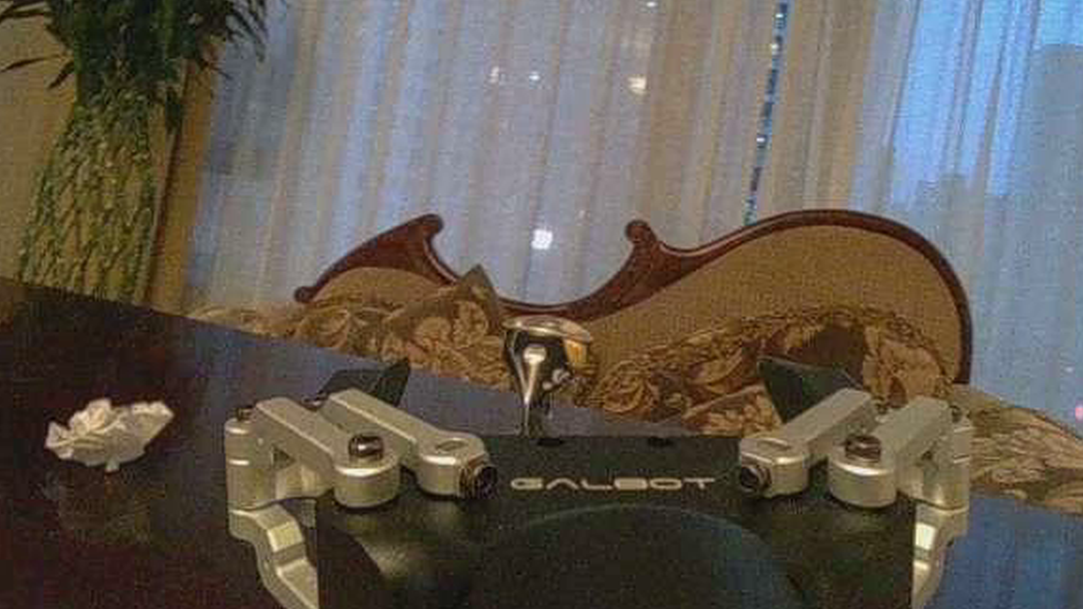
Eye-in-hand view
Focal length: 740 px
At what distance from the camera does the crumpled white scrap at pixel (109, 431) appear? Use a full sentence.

From where the picture was taken, the crumpled white scrap at pixel (109, 431) is about 36.0 centimetres away.

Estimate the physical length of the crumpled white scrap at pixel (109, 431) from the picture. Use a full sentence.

The length of the crumpled white scrap at pixel (109, 431) is about 5.2 centimetres.

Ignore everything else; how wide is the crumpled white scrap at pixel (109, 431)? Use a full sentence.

The true width of the crumpled white scrap at pixel (109, 431) is 3.4 centimetres.

